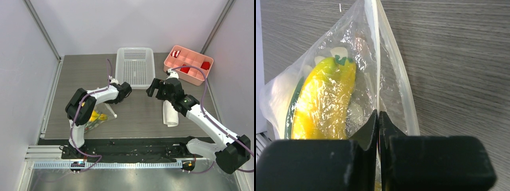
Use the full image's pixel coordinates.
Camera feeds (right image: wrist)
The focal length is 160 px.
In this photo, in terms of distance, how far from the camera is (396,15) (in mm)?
158

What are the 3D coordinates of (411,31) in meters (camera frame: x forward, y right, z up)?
(0.152, 0.028, 0.064)

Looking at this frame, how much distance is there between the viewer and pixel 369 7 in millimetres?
169

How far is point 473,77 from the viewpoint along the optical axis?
0.129 metres

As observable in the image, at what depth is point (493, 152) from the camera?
13.0cm

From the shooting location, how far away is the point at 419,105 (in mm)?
161

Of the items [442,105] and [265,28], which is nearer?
[442,105]

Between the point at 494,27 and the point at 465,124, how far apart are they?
0.080 m

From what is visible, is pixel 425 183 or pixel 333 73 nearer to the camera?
pixel 425 183

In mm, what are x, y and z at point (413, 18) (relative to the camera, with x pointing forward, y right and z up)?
(149, 29, 75)

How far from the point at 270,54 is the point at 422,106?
348 millimetres

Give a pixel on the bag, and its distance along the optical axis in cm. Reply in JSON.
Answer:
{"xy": [357, 47], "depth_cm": 18.5}

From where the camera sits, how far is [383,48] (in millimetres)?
168

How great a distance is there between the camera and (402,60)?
0.161m

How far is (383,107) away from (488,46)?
0.114 meters

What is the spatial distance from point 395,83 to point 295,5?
0.734 feet

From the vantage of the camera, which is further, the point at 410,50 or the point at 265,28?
the point at 265,28

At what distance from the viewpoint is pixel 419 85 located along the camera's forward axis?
0.515 feet
